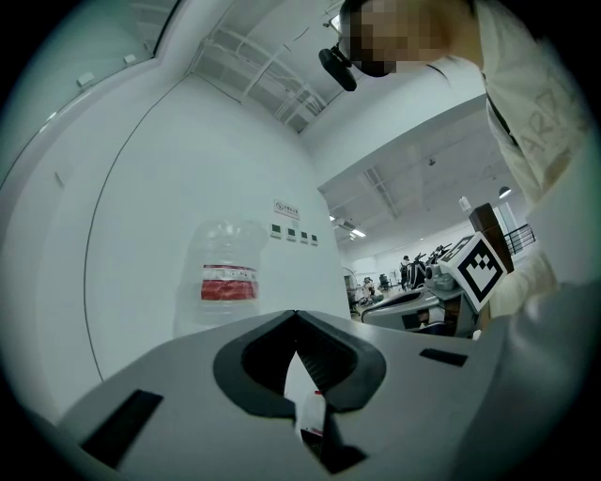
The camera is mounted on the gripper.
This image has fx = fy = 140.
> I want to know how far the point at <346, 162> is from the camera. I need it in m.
1.496 meters.
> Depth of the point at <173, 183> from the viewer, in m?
0.538 meters.
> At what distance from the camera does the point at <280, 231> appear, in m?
0.994 meters.
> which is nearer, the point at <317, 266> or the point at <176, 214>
The point at <176, 214>.
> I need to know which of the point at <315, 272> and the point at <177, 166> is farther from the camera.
The point at <315, 272>.
